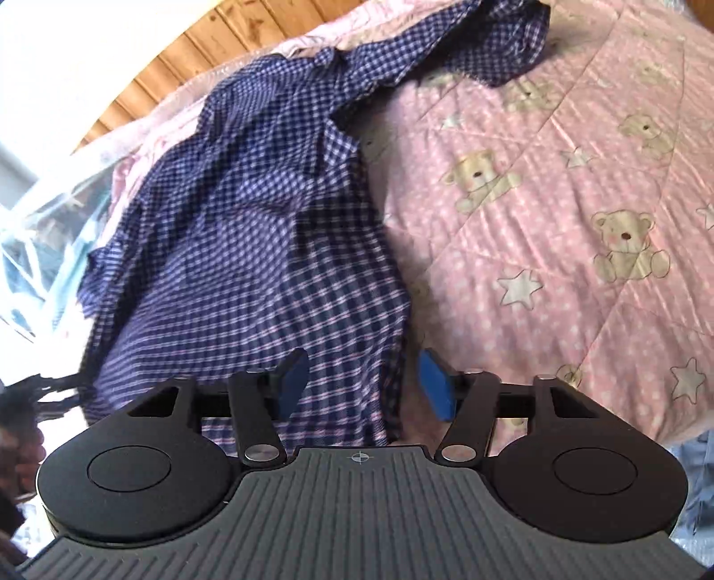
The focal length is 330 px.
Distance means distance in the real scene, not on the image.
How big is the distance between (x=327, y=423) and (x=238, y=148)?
1.021ft

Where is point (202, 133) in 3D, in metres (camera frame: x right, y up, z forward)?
(-0.233, 0.237, 0.401)

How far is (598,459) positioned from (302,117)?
13.29 inches

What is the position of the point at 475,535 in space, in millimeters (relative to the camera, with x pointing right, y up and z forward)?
(17, -37, 39)

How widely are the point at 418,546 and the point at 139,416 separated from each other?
2.82 inches

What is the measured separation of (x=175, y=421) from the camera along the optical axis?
64 mm

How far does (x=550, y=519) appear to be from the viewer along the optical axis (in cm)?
3.9

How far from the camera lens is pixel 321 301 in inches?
7.07

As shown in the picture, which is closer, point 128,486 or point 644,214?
point 128,486

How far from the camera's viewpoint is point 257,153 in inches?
11.67

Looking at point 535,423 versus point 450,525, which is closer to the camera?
point 450,525

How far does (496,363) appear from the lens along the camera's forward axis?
12.9cm

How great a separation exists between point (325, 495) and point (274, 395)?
41 millimetres

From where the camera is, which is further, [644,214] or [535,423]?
[644,214]

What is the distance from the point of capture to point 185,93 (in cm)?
53.4

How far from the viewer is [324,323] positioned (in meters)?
0.174

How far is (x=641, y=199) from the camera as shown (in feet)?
0.410

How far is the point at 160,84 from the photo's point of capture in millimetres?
532

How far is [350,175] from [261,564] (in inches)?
8.52

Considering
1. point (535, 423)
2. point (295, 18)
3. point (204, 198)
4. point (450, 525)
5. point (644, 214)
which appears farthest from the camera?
point (295, 18)

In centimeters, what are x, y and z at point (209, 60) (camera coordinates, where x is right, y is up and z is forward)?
(-32.1, 49.4, 51.2)

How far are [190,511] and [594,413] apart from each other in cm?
9.0

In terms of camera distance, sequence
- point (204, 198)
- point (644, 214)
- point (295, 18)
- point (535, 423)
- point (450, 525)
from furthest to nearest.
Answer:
point (295, 18), point (204, 198), point (644, 214), point (535, 423), point (450, 525)
